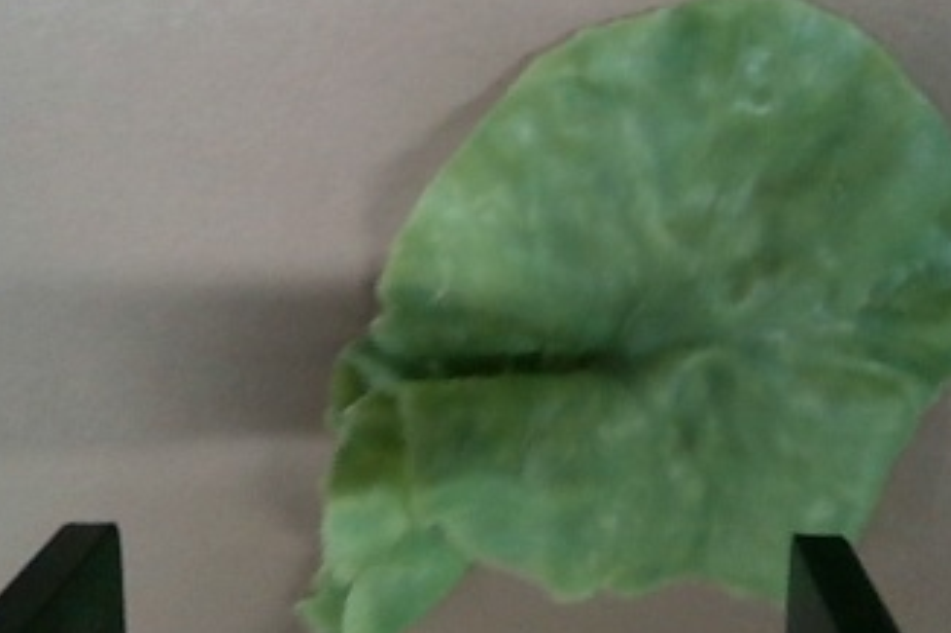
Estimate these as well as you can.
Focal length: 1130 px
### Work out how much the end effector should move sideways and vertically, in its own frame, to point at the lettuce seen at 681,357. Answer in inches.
You'd move 1.5 inches right and 0.9 inches up.

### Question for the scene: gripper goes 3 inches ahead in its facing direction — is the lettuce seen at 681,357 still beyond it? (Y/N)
N.

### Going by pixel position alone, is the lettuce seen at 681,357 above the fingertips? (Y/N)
Y.

